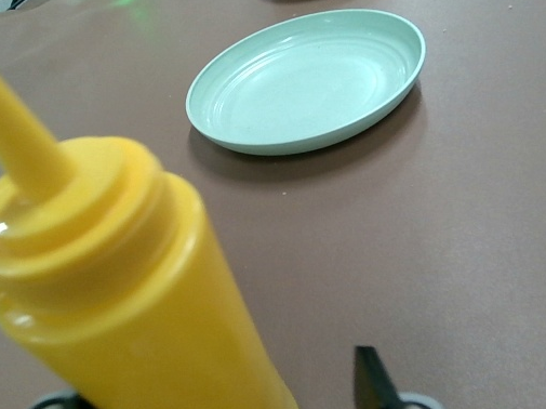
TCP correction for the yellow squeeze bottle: Left by 2.2cm, then up by 6.3cm.
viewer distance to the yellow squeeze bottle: 7.2cm.
